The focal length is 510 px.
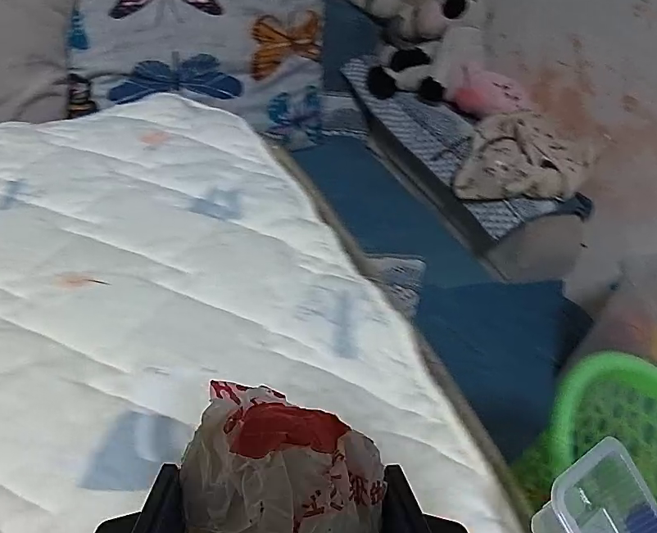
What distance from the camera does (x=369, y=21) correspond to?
3.980ft

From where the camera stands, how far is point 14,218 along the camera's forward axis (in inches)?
10.98

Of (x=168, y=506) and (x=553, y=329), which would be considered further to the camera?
(x=553, y=329)

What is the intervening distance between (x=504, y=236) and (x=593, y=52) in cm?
49.1

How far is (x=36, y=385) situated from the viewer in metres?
0.196

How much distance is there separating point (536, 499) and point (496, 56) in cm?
117.1

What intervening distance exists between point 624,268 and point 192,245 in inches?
24.62

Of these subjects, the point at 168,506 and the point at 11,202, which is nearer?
the point at 168,506

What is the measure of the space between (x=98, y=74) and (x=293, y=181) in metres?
0.688

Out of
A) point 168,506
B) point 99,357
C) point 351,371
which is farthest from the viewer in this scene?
point 351,371

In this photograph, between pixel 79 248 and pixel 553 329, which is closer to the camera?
pixel 79 248

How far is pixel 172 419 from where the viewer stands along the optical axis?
0.676ft

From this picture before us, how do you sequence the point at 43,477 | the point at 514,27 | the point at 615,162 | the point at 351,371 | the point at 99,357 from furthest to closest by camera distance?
the point at 514,27 > the point at 615,162 > the point at 351,371 > the point at 99,357 > the point at 43,477

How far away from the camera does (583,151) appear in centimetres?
98.4

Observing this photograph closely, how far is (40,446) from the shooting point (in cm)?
17.5

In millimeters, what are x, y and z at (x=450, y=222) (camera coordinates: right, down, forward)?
(264, -100, 1076)

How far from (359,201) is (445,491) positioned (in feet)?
2.844

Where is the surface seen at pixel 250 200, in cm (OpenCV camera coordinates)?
(-5.5, -4.8, 35.8)

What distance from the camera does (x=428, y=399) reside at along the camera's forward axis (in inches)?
10.39

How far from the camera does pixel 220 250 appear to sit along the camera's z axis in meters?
0.306

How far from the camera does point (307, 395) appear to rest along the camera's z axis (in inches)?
9.40

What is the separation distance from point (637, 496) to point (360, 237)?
31.02 inches

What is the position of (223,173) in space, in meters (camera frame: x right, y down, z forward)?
(-0.078, -0.072, 0.376)
